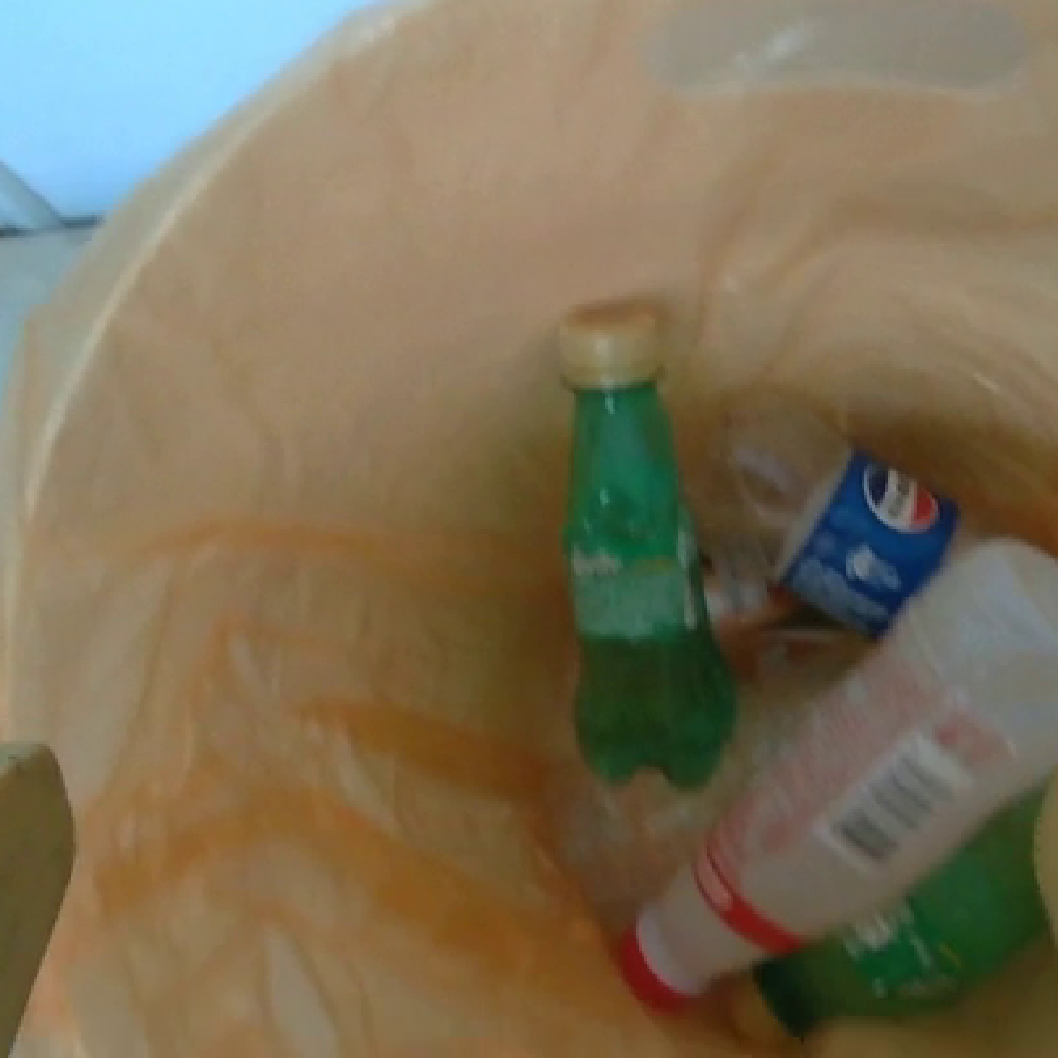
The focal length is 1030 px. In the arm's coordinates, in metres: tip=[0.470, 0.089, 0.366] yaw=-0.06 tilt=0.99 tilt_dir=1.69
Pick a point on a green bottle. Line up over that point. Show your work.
Green bottle: pixel (653, 692)
Spot straight below the gripper: (780, 923)
Gap right in the image ≈ -0.032 m
Gap up in the image ≈ 0.066 m
Image right, in the arm's axes = (cos(yaw), sin(yaw)) = (cos(-0.06), sin(-0.06)) = (0.998, -0.060)
Image up, in the arm's axes = (-sin(yaw), cos(yaw)) = (0.060, 0.998)
Move = gap right * image right + gap up * image up = -0.032 * (0.998, -0.060) + 0.066 * (0.060, 0.998) = (-0.028, 0.068) m
Goal = tip + move = (0.470, 0.089) + (-0.028, 0.068) = (0.442, 0.157) m
Distance to move = sqrt((-0.028)^2 + 0.068^2) = 0.074 m
Lined up before moving (within 0.02 m)? 0.074 >= 0.02, so no
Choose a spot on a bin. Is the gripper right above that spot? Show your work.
Bin: pixel (999, 168)
Spot straight below the gripper: (780, 923)
Gap right in the image ≈ 0.078 m
Gap up in the image ≈ 0.156 m
Image right, in the arm's axes = (cos(yaw), sin(yaw)) = (cos(-0.06), sin(-0.06)) = (0.998, -0.060)
Image up, in the arm's axes = (-sin(yaw), cos(yaw)) = (0.060, 0.998)
Move = gap right * image right + gap up * image up = 0.078 * (0.998, -0.060) + 0.156 * (0.060, 0.998) = (0.087, 0.151) m
Goal = tip + move = (0.470, 0.089) + (0.087, 0.151) = (0.557, 0.240) m
Distance to move = sqrt(0.087^2 + 0.151^2) = 0.174 m
Lined up (within 0.02 m)? 0.174 >= 0.02, so no
